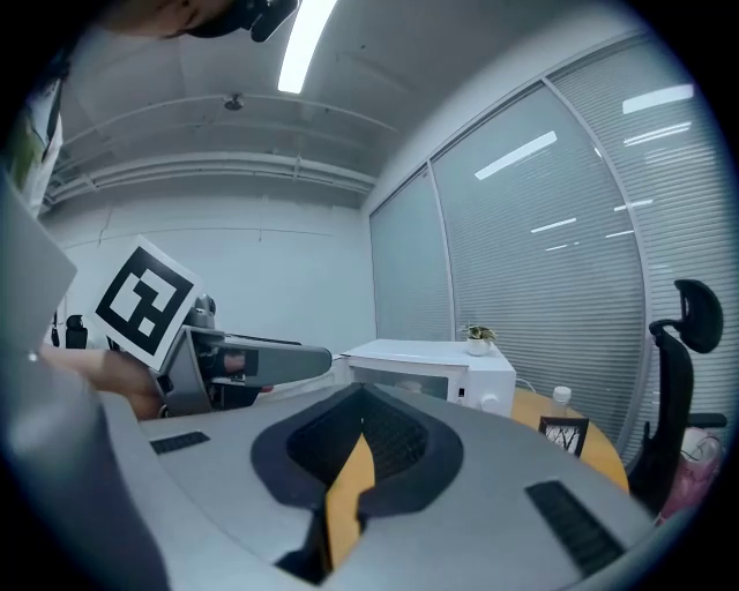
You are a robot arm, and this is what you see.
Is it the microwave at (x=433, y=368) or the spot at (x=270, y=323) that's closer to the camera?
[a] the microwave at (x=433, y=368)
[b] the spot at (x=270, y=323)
[a]
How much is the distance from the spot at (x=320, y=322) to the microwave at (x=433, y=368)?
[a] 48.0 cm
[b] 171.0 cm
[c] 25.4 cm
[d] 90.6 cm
[b]
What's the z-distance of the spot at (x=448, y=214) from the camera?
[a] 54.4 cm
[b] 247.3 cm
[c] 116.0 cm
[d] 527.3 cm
[c]
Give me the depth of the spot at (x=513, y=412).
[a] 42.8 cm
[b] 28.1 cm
[a]
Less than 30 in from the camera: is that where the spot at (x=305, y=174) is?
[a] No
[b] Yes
[a]
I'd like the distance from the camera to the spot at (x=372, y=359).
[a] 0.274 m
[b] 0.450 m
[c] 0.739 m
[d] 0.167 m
[b]
